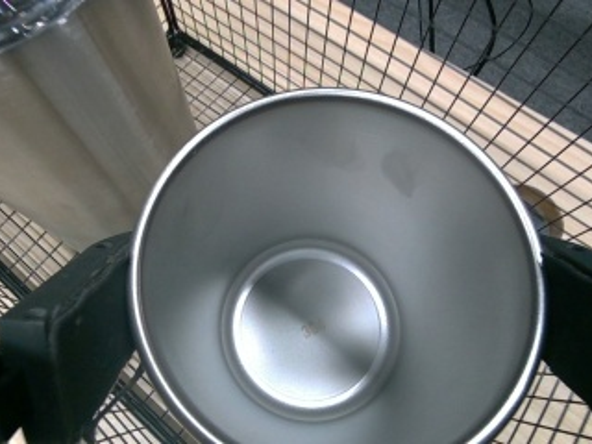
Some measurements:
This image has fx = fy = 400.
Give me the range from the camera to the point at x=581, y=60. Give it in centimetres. Roughly 104.7cm
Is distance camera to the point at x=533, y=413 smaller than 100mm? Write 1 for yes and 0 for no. 0
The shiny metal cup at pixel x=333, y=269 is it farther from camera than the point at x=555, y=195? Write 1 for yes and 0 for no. 0
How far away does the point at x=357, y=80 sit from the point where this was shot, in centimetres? Roughly 30.4cm
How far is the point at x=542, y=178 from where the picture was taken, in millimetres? Roughly 278mm
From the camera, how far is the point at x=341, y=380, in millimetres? Roughly 114mm
